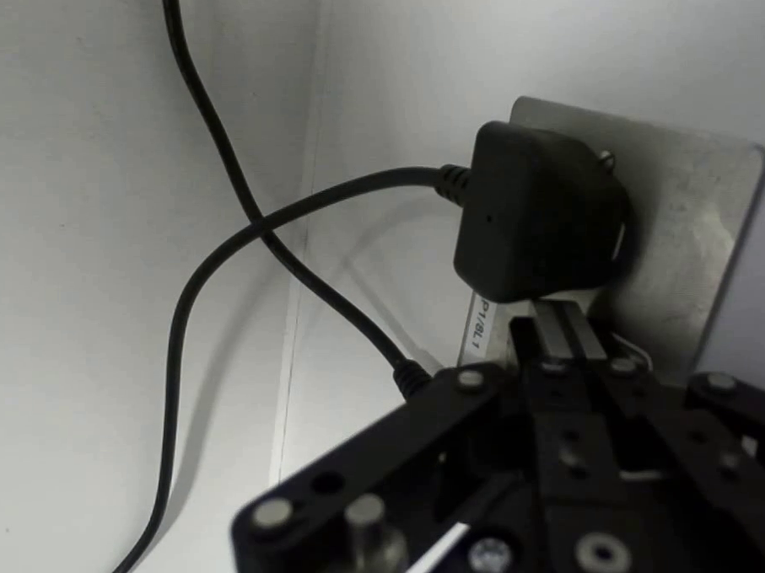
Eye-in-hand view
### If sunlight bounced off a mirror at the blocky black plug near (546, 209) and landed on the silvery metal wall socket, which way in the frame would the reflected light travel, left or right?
right

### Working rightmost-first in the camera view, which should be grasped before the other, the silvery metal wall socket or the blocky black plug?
the silvery metal wall socket

